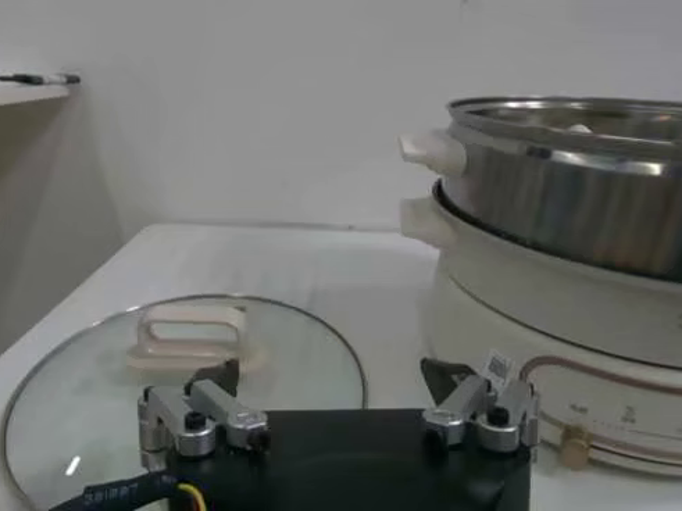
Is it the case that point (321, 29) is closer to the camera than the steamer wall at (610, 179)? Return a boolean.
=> False
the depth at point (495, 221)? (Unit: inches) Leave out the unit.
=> 12.5
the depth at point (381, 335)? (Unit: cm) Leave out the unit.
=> 46.5
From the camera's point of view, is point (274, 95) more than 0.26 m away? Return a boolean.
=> True
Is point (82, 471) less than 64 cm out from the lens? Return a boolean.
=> True
